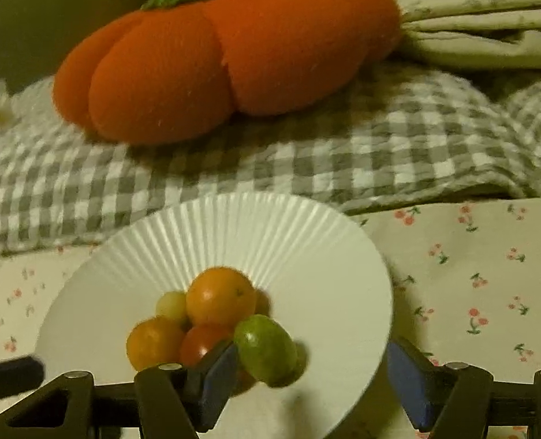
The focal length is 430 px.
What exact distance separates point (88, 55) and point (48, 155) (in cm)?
11.5

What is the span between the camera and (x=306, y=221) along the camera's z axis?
0.890ft

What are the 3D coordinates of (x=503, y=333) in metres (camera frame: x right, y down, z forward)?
(0.129, 0.063, 0.209)

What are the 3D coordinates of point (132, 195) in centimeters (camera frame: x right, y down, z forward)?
(-11.7, -2.1, 35.2)

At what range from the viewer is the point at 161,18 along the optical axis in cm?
34.6

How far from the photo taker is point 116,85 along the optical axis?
31.7cm

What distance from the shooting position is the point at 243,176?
13.23 inches

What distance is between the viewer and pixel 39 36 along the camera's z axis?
81.7 cm

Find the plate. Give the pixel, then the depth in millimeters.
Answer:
(313, 248), 259 millimeters

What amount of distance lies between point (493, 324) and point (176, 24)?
322 mm

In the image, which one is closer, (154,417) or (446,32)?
(154,417)

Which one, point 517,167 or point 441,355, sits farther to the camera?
point 517,167

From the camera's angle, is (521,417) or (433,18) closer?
(521,417)

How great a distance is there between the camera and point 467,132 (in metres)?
0.317

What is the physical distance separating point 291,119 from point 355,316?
20.5cm

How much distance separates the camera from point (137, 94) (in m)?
0.313

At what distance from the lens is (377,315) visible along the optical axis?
0.645ft

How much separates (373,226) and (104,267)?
0.187 meters

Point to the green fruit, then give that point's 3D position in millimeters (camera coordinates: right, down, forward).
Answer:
(266, 350), at (-3, 62, 199)
